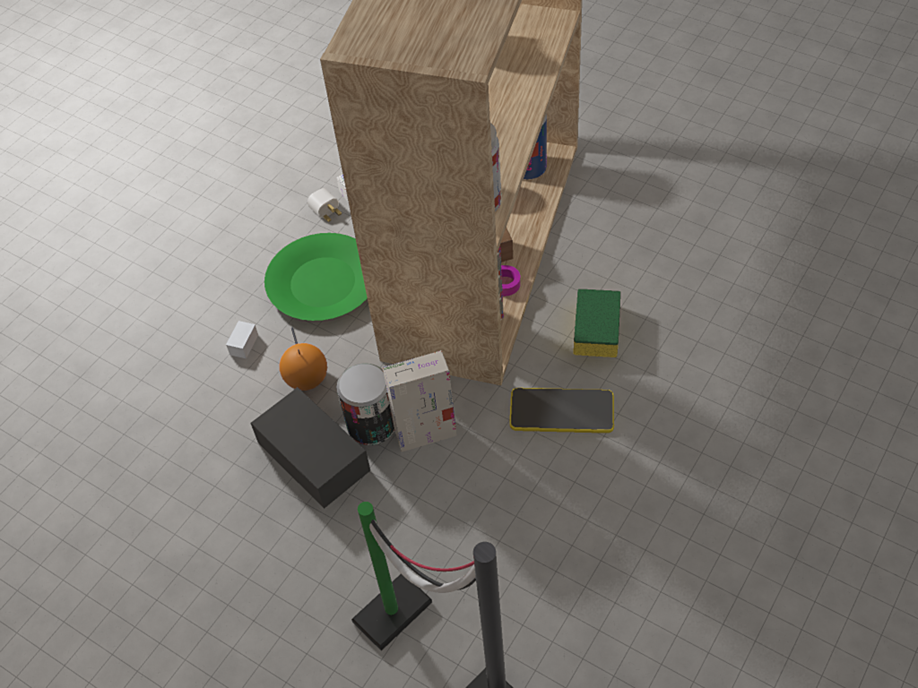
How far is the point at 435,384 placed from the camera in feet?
5.053

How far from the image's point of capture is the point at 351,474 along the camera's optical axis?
5.237 ft

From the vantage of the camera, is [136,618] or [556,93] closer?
[136,618]

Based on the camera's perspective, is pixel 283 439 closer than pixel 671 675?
No

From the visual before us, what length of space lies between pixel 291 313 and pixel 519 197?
43.7 cm

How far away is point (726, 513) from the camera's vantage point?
1.555 metres

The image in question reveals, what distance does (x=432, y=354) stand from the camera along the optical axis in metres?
1.542

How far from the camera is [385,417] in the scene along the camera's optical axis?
5.296 ft

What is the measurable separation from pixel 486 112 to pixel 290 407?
1.886 feet

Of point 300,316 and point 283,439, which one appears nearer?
point 283,439

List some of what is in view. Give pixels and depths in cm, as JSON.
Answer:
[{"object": "block", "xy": [242, 339], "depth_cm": 175.3}]

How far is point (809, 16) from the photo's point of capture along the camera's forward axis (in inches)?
85.69

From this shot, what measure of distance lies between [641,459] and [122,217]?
3.249ft

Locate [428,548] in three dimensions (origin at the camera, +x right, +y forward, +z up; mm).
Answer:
(-41, 1551, -280)

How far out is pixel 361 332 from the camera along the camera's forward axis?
178.2 centimetres

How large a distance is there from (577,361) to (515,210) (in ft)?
1.045

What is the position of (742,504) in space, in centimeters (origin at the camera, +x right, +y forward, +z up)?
(39.1, 156.2, -22.2)

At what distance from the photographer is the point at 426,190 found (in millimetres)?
1406
